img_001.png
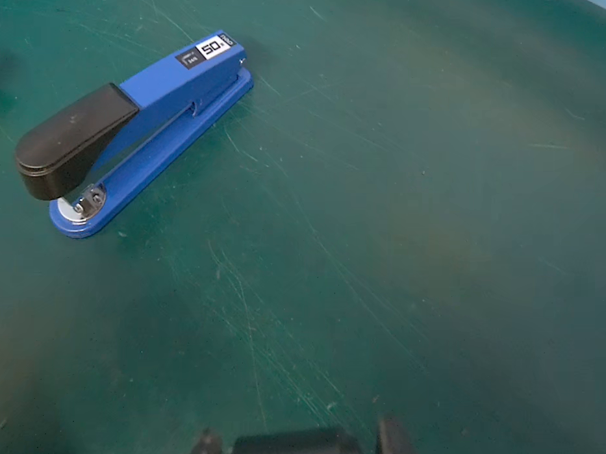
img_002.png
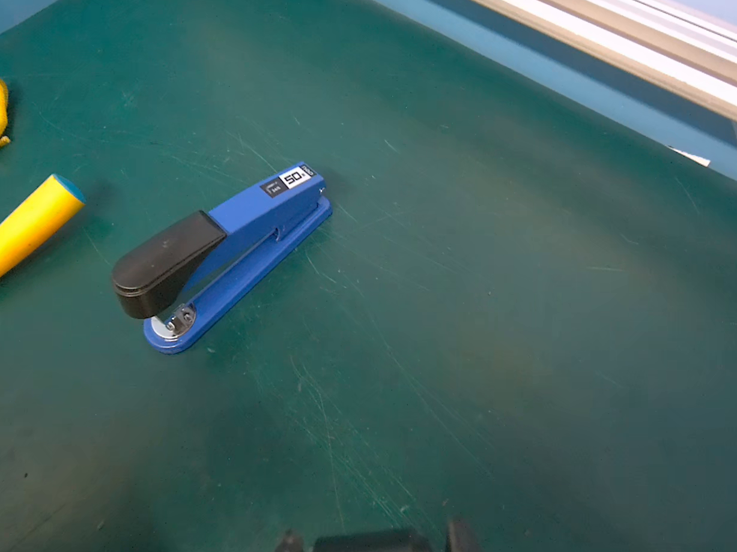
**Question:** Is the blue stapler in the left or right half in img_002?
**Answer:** left

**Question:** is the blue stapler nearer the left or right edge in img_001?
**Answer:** left

